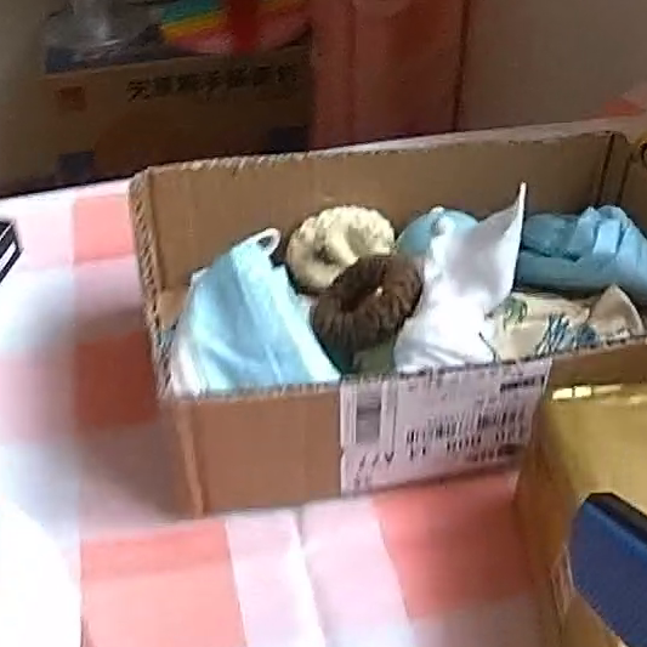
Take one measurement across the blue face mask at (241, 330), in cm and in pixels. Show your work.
True size: about 5.5 cm
Endpoints: (170, 361), (305, 303)
Apparent size = sqrt((305 - 170)^2 + (361 - 303)^2) = 147 px
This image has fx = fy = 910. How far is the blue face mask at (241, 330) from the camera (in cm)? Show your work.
Distance = focal length * true size / apparent size = 910 * 5.5 / 147 = 34.0 cm
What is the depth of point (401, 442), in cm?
31.8
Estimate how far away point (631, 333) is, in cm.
35.7
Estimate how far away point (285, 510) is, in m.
0.34
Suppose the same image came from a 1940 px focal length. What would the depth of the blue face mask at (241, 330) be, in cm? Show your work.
Distance = focal length * true size / apparent size = 1940 * 5.5 / 147 = 72.6 cm
